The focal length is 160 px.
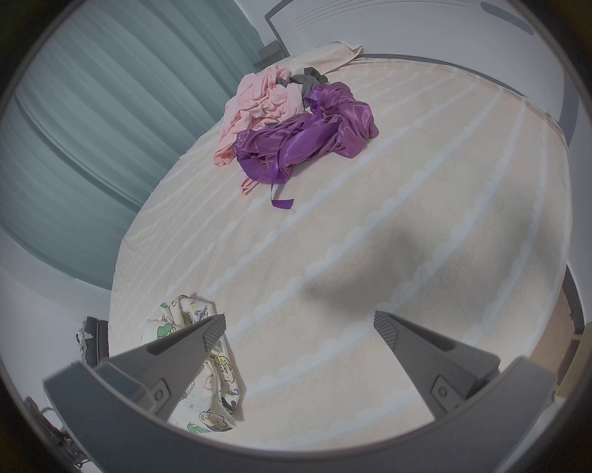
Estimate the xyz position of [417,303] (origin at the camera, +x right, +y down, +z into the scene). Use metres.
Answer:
(0.110, 0.060, 0.116)

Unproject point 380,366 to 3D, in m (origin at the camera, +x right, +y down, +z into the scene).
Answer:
(0.075, 0.114, 0.106)

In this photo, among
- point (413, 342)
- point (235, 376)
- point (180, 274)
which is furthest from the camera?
point (180, 274)

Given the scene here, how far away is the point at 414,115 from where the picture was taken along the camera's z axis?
203 millimetres

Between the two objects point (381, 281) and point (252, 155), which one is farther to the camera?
point (252, 155)

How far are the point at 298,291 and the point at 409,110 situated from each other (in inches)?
14.64

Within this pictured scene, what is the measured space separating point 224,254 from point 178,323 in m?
0.133

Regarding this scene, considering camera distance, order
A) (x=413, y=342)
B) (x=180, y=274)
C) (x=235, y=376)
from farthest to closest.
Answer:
(x=180, y=274), (x=235, y=376), (x=413, y=342)

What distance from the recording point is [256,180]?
279mm

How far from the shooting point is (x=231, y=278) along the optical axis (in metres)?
0.220

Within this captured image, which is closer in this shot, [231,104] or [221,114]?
[231,104]

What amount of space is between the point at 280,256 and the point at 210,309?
5.27 inches

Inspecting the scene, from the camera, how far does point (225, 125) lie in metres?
0.354

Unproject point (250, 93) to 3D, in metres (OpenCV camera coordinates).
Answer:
(-0.125, -0.395, 0.339)

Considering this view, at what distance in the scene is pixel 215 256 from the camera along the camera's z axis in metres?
0.255

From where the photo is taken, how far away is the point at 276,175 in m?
0.234

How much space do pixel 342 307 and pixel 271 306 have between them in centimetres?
8.2

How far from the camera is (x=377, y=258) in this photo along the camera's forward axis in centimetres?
15.0

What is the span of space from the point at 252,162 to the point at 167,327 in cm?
33.0

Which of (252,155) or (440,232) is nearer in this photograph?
(440,232)

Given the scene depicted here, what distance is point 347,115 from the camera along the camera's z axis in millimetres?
183

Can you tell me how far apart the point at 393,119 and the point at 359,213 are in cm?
21.2

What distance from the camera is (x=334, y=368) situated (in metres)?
0.121
